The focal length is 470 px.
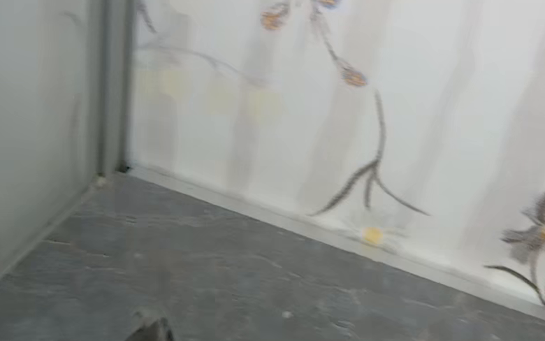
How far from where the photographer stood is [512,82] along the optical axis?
0.424 metres

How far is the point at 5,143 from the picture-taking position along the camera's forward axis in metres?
0.473

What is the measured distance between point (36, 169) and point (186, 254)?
0.162 metres

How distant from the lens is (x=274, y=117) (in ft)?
1.741

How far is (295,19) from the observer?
0.466 m

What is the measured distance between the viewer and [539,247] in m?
0.504

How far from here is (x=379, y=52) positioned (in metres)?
0.455

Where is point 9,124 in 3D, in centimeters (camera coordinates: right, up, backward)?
(-21.6, 4.3, -46.7)

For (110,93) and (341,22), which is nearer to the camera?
(341,22)

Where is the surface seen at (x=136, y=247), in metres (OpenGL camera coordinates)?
(-0.119, -0.062, -0.505)

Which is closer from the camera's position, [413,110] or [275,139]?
[413,110]

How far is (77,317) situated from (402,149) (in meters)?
0.319

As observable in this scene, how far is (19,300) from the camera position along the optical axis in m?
0.456

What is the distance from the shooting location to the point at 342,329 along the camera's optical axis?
46.2 cm

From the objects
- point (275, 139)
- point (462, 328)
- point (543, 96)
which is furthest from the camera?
point (275, 139)

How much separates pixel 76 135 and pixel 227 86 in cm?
16.0

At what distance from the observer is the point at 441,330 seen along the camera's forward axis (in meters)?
0.472

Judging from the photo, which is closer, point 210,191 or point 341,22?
point 341,22

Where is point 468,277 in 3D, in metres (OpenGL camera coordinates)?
(0.236, -0.120, -0.551)

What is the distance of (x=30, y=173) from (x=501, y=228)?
48.4 centimetres

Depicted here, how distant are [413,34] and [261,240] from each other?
25.7cm

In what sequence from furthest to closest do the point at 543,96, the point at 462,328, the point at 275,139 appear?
1. the point at 275,139
2. the point at 462,328
3. the point at 543,96

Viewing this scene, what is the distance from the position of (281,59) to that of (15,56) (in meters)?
0.224
